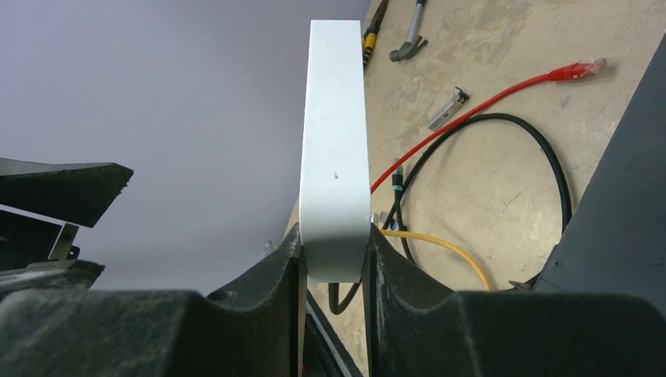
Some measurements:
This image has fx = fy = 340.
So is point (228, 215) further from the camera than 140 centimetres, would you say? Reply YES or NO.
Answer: NO
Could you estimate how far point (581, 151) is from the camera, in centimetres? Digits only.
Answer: 27.7
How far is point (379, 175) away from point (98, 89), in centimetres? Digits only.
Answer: 49.5
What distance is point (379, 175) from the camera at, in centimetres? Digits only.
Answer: 50.8
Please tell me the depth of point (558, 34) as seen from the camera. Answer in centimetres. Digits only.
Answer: 31.9
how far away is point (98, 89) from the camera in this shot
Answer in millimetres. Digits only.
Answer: 571
